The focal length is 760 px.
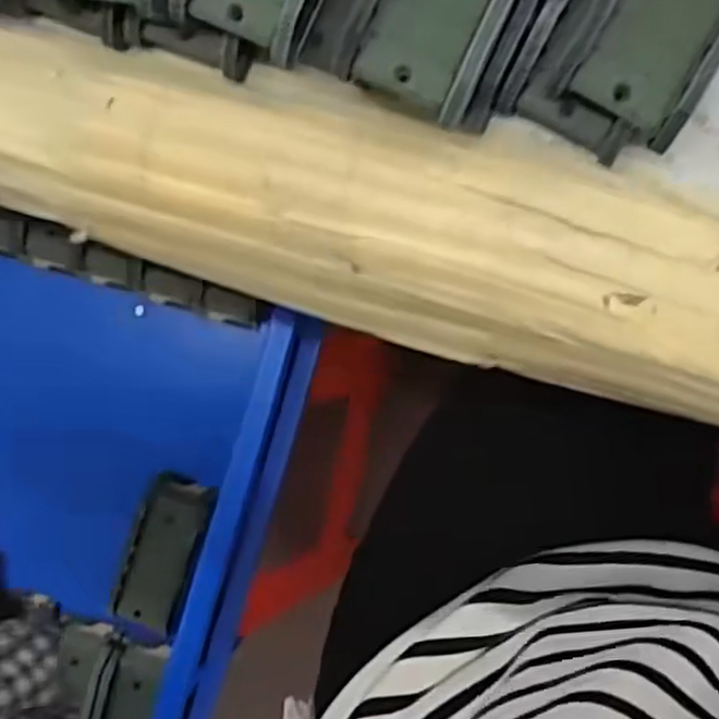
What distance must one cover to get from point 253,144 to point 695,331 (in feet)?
0.533

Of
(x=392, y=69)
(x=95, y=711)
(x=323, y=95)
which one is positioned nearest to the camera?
(x=392, y=69)

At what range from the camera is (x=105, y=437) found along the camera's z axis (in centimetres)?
69.5

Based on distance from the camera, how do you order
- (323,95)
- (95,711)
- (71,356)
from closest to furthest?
(323,95)
(95,711)
(71,356)

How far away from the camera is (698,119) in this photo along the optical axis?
0.246 meters

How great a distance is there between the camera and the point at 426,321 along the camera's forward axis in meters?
0.271

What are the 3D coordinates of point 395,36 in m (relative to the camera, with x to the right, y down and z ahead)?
(0.012, -0.102, 0.240)

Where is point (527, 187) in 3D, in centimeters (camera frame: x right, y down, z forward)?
(5.7, -5.8, 25.2)

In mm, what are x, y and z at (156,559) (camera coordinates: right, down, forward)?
(-132, 131, 518)

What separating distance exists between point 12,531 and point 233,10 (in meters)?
0.532

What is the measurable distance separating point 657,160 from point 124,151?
0.184 m

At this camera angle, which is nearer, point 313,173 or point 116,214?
point 313,173

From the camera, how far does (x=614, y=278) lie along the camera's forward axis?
0.248 metres

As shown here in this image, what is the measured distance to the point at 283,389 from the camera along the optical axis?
0.505 metres

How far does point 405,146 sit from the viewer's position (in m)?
0.260

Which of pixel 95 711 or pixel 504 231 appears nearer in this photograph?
pixel 504 231

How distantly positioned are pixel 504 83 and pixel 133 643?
43.9 centimetres

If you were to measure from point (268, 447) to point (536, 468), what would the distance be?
0.196 metres

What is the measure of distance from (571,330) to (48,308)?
20.27 inches

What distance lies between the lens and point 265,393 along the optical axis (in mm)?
453

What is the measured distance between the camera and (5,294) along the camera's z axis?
0.631 m

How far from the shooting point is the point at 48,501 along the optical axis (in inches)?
26.70

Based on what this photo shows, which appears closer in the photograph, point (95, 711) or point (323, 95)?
point (323, 95)
